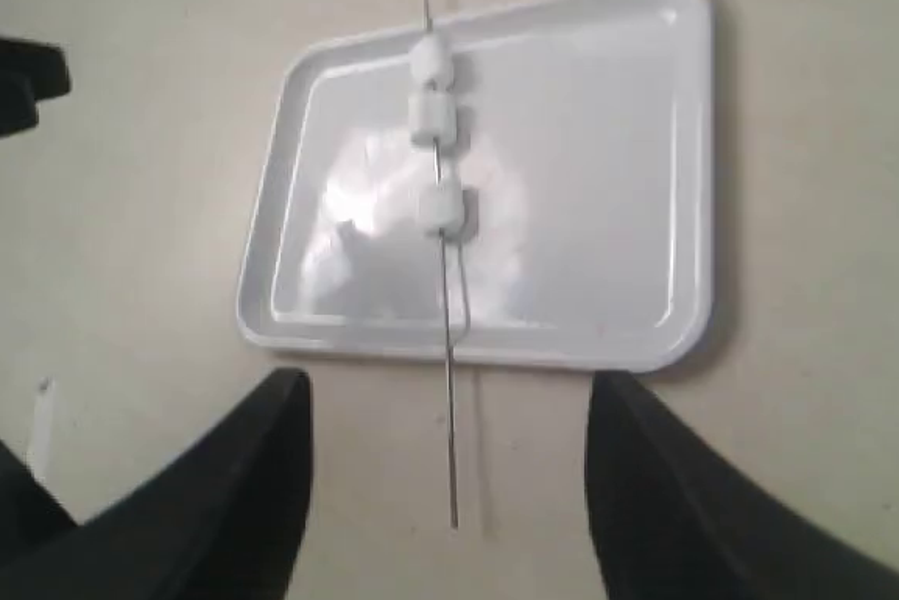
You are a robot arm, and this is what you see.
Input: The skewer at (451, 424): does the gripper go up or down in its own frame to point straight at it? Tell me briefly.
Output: Go down.
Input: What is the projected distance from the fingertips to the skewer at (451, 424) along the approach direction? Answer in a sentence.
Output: The skewer at (451, 424) lies ahead of the gripper tips, along the gripper axis, by 19.2 cm.
